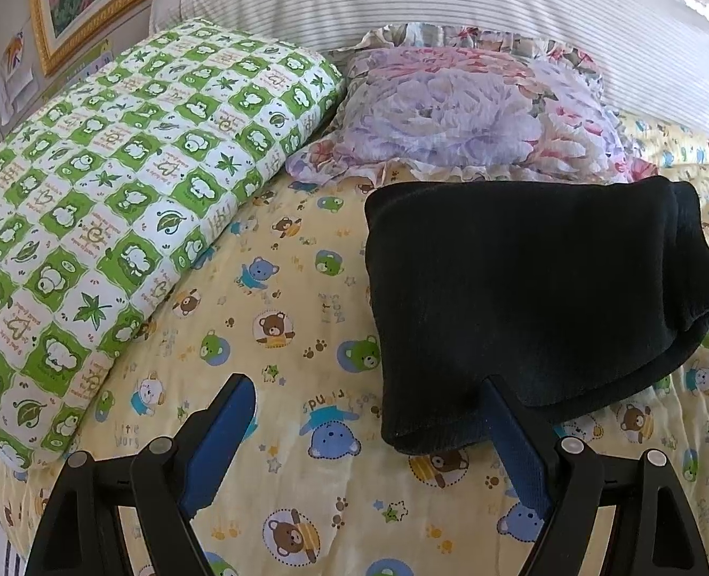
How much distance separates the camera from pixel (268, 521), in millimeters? 130 mm
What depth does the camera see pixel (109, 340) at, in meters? 0.190 m
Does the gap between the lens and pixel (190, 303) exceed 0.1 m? Yes
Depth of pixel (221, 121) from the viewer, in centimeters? 29.6 cm
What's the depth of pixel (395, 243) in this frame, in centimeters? 16.7 cm
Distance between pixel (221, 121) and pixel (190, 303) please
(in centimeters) 19.5 cm
